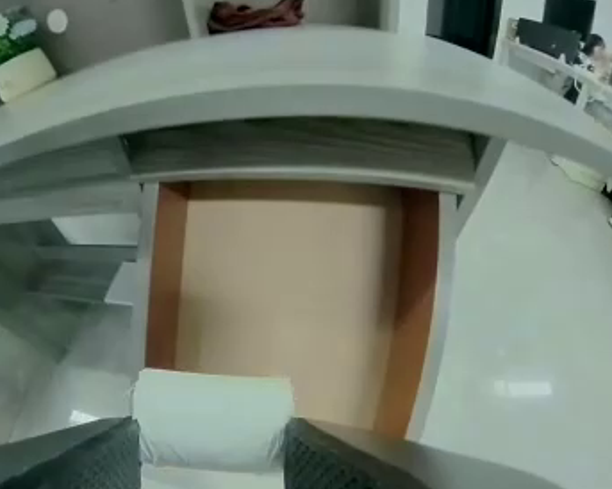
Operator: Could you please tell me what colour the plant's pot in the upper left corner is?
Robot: The pot is a cream or off-white colour.
Operator: is the open desk drawer located at [281, 291] behind point [116, 288] depth-wise
Write 1 for yes and 0 for no.
Robot: 0
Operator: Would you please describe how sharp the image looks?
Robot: The image looks somewhat soft and blurry, with little fine detail.
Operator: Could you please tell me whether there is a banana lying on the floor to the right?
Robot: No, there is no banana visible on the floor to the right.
